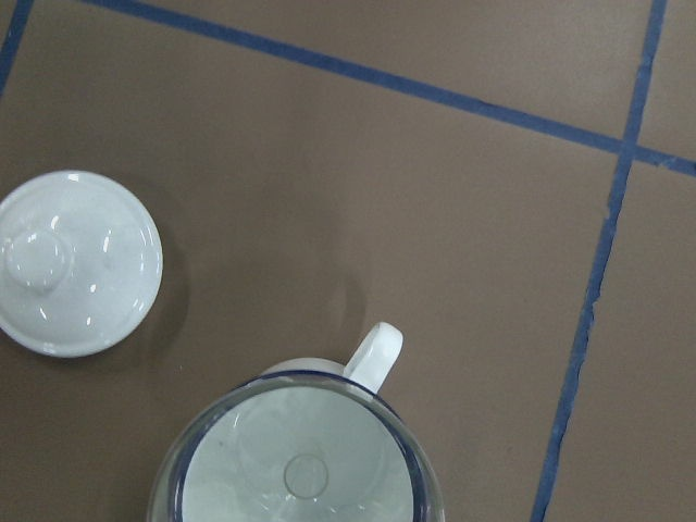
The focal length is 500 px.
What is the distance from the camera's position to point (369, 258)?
1.048ft

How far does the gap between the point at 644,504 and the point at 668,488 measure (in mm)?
18

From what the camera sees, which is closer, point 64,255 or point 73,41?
point 64,255

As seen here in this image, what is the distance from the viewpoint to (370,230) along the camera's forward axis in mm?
320

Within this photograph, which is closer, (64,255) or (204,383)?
(64,255)

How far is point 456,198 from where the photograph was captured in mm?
323

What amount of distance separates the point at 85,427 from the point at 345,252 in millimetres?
193

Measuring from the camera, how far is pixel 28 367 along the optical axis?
0.310m

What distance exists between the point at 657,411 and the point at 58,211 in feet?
1.274

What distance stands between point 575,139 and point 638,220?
0.216 feet

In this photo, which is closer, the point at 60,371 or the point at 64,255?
the point at 64,255

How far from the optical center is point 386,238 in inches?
12.61

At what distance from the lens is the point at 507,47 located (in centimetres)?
32.9

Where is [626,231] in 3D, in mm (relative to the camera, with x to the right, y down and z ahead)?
(179, -21, 324)

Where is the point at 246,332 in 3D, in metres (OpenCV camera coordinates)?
(-0.063, 0.043, 0.315)

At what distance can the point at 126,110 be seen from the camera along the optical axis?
1.053 feet

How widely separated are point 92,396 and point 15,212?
11.9 cm

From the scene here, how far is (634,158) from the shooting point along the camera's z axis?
32.7 centimetres

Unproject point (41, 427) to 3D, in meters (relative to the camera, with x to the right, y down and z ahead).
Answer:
(-0.188, 0.101, 0.308)

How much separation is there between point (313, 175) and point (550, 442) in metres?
0.225

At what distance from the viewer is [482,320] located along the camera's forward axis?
0.319 m
